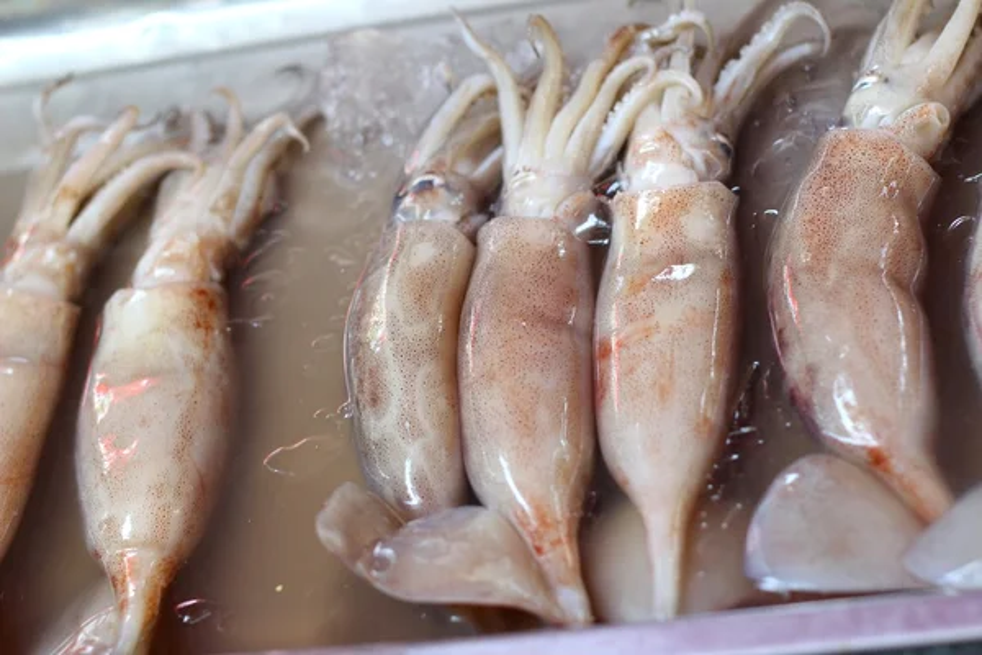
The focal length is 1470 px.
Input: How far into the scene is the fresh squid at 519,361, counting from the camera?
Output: 60.0 centimetres
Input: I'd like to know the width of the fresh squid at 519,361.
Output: 5.3 centimetres
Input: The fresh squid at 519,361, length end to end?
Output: 24.0 centimetres
